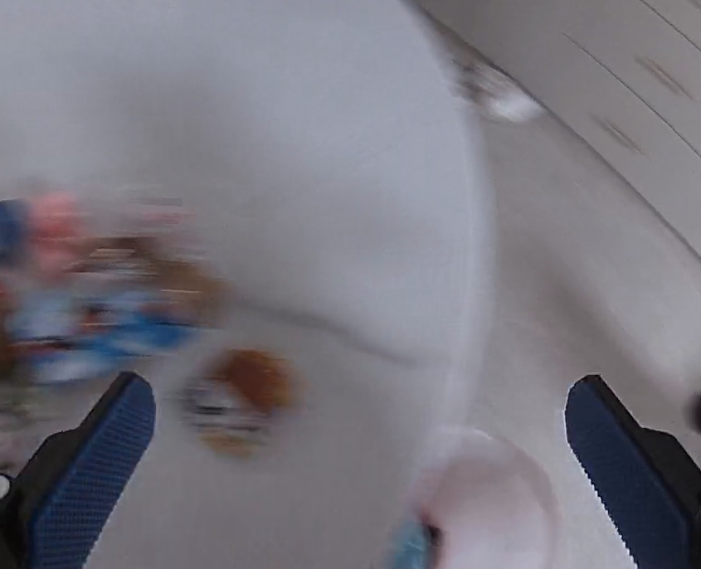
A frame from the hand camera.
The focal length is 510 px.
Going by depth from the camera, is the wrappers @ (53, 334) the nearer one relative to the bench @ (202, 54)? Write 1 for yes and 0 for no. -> 1
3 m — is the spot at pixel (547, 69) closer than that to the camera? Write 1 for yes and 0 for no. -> 1
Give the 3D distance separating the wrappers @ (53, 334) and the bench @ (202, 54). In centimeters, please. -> 31.3 cm
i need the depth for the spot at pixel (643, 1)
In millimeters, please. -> The depth is 1287 mm.
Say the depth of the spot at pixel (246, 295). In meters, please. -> Maybe 0.322 m.
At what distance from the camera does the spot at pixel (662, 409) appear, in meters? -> It's 1.286 m away.
